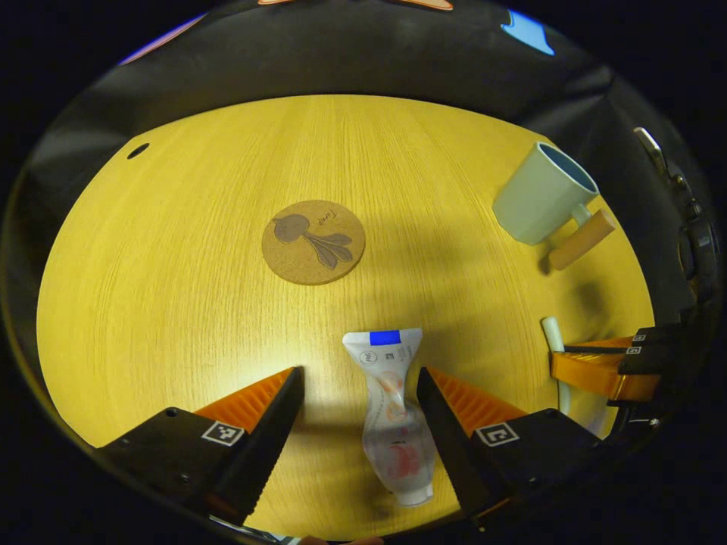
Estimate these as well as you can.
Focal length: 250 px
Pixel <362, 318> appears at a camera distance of 16.0 centimetres.
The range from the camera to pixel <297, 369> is 13.6 centimetres.
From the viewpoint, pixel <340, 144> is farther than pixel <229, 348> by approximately 11.0 centimetres.
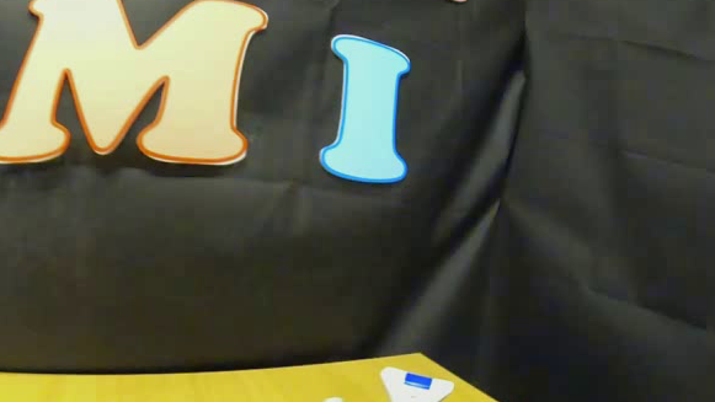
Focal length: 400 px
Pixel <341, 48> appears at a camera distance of 57.6 centimetres.
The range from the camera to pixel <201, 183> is 48.3 centimetres.
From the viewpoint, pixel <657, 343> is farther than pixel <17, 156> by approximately 24.2 centimetres.
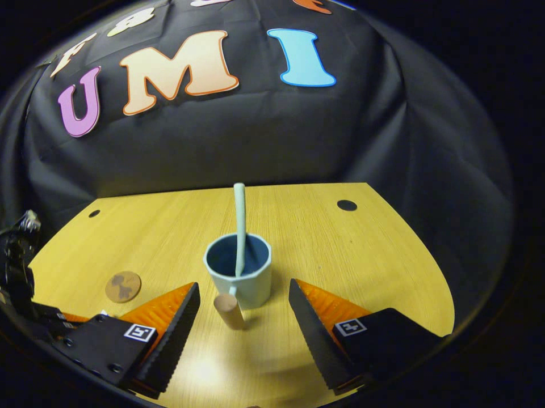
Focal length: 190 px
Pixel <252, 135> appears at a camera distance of 47.1 centimetres.
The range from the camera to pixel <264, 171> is 54.1 centimetres.
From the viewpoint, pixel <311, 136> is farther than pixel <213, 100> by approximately 9.9 centimetres.
